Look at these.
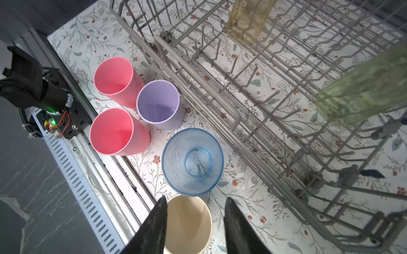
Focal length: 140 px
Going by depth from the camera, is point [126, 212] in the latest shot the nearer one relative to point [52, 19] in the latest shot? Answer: yep
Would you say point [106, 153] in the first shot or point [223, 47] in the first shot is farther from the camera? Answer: point [223, 47] in the first shot
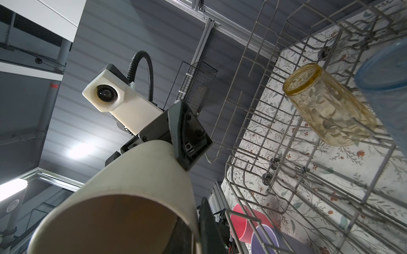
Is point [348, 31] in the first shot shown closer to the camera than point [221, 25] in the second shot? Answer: yep
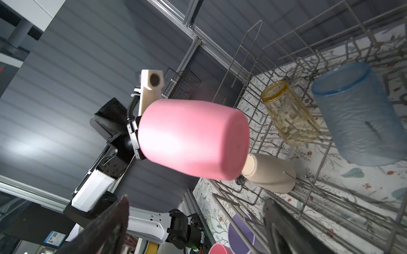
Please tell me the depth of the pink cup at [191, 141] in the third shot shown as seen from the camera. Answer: 4.7 inches
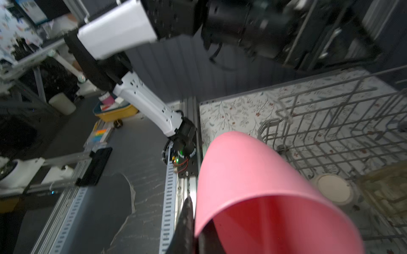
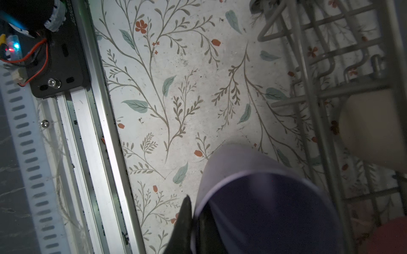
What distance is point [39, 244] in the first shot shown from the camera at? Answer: 11.9 inches
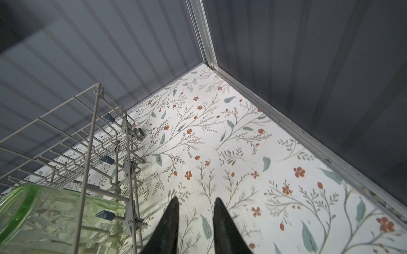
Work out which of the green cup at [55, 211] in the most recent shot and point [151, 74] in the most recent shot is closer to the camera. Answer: the green cup at [55, 211] in the most recent shot
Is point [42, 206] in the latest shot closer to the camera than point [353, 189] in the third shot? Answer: yep
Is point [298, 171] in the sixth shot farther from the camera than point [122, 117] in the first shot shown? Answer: nope
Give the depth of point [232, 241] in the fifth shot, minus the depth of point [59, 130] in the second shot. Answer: -24.4 inches
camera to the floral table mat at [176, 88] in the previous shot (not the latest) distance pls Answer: 7.2 inches
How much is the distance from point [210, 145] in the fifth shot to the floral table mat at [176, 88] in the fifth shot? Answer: 3.2 inches
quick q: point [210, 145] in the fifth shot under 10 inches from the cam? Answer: yep
